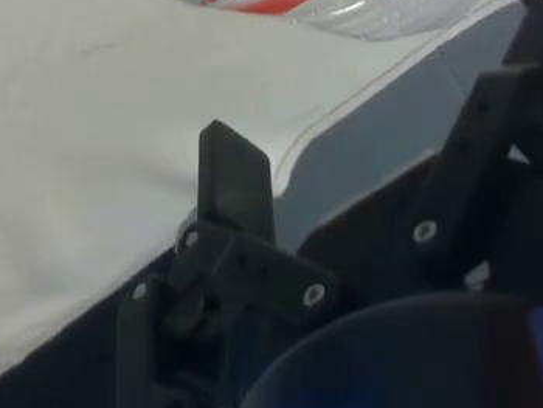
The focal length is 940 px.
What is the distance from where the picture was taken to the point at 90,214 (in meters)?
0.541

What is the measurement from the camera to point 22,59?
1.128 feet

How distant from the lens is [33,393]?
0.920 meters

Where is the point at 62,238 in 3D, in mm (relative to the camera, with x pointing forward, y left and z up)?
(559, 124, -20)

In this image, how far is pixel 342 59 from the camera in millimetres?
510

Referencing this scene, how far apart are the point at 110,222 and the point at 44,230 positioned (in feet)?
0.186

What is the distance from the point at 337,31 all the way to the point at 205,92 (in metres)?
0.170

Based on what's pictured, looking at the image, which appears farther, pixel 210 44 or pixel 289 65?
pixel 289 65

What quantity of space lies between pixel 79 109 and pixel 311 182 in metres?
0.316

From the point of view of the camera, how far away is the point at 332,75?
52.6cm

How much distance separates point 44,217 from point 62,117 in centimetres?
11.8

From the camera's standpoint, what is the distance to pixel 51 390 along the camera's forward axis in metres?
0.945

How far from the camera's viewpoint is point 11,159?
0.419 meters

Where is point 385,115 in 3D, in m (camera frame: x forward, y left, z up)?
(0.627, -0.076, 0.059)

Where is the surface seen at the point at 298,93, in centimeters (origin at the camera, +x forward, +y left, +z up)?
(52.7, -1.5, 6.2)

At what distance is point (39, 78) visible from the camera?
0.363 m

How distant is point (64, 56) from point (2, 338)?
400 millimetres

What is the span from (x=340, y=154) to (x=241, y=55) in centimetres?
23.8

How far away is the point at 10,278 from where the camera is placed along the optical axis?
1.895ft
